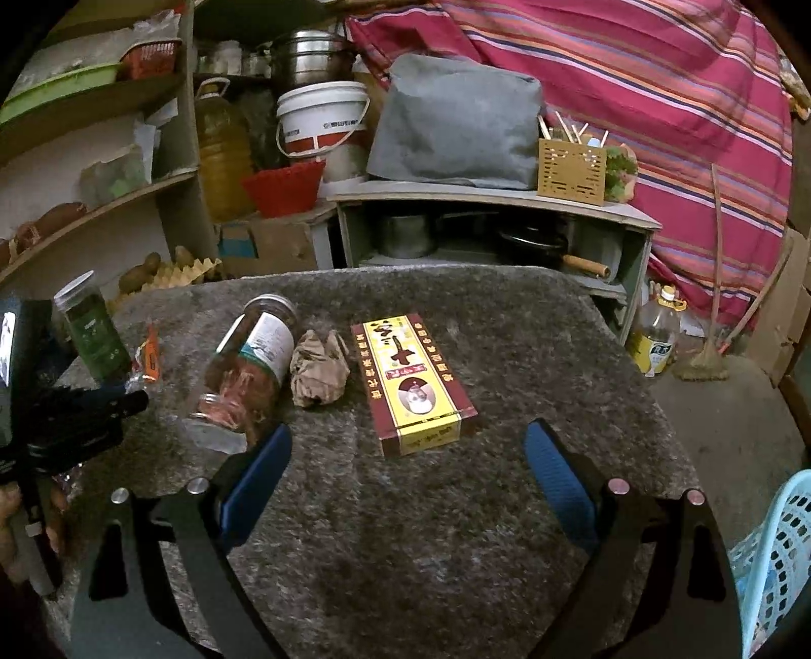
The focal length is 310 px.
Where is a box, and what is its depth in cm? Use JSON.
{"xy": [420, 406], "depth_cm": 18.2}
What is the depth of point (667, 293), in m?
0.705
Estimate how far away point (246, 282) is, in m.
0.378
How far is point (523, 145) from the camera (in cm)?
57.2
